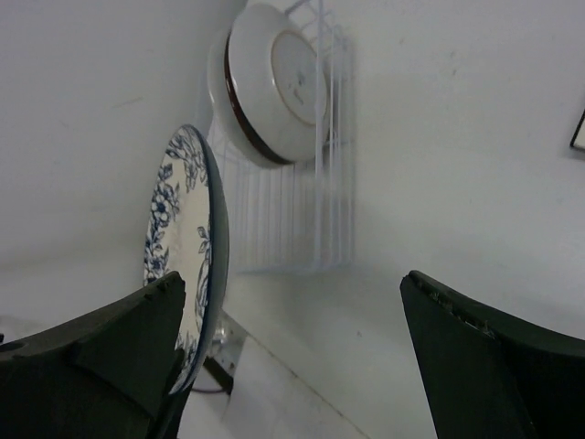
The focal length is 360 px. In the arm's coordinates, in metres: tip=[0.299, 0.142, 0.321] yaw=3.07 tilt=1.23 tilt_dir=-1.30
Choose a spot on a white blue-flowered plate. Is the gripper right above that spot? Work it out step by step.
White blue-flowered plate: at (177, 246)
Where the gripper would land: (507, 297)
Error right in the picture ≈ -0.175 m
Error up in the picture ≈ 0.042 m
Picture right, in the arm's axes = (cos(yaw), sin(yaw)) = (cos(3.07), sin(3.07)) = (-0.997, 0.072)
Picture up, in the arm's axes = (-sin(yaw), cos(yaw)) = (-0.072, -0.997)
Move = error right · picture right + error up · picture up = -0.175 · (-0.997, 0.072) + 0.042 · (-0.072, -0.997) = (0.171, -0.054) m
Goal = tip + move = (0.299, 0.142) + (0.171, -0.054) = (0.470, 0.088) m
Distance to move = √(0.171² + (-0.054)²) = 0.179 m
Lined up (within 0.02 m)? 0.179 ≥ 0.02, so no
